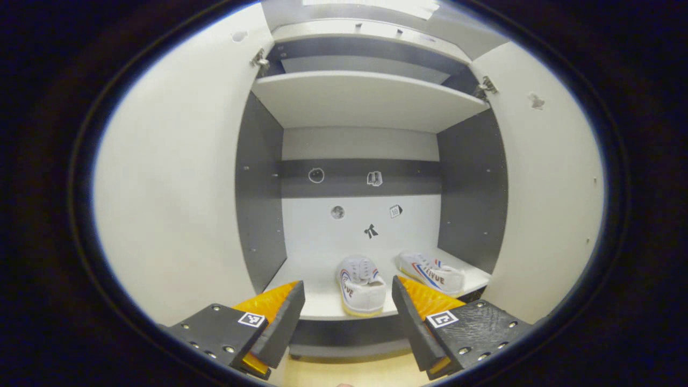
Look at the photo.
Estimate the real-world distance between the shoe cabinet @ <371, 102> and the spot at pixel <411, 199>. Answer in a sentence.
It's about 14 inches.
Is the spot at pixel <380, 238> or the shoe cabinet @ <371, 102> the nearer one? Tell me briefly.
The shoe cabinet @ <371, 102>.
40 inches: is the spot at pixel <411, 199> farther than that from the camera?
no
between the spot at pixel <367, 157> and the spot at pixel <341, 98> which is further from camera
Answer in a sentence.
The spot at pixel <367, 157> is the more distant one.
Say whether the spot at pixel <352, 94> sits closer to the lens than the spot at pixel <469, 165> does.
yes
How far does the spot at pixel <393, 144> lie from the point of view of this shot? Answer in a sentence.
The depth is 20 inches.
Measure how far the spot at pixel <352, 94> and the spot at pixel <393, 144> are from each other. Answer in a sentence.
It's about 10 inches.
